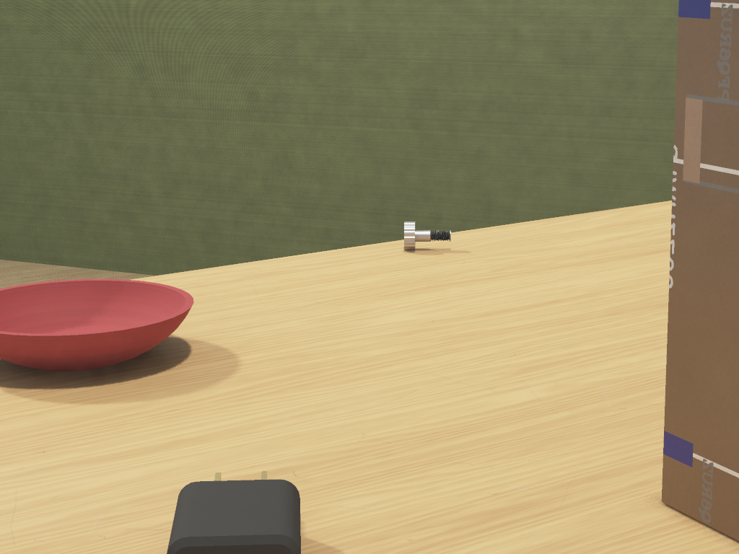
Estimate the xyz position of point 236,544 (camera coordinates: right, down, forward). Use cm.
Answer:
(-3.2, 6.4, 36.0)

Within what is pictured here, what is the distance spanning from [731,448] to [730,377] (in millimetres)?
19

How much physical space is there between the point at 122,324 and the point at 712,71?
29.5cm

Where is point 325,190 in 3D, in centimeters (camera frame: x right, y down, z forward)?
(-13.2, -25.6, 449.0)

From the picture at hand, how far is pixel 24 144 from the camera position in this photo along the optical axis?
4.943 m

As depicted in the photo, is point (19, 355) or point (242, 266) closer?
point (19, 355)

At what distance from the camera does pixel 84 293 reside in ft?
2.010

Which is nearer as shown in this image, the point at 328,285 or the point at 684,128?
the point at 684,128

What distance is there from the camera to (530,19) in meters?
4.107

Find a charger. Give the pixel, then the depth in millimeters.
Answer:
(237, 518), 372 millimeters

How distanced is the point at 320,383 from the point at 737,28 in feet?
0.728

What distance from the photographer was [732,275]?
1.261 feet

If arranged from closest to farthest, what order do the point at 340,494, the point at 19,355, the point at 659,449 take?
the point at 340,494 → the point at 659,449 → the point at 19,355

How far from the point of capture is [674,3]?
12.887ft

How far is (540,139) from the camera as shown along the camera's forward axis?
13.660 feet

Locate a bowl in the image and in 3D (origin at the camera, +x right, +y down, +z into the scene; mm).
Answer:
(86, 315), at (-113, 15, 608)

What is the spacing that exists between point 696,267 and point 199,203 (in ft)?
14.253

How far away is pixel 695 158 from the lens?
393 millimetres

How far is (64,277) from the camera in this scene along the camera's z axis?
4.807 metres
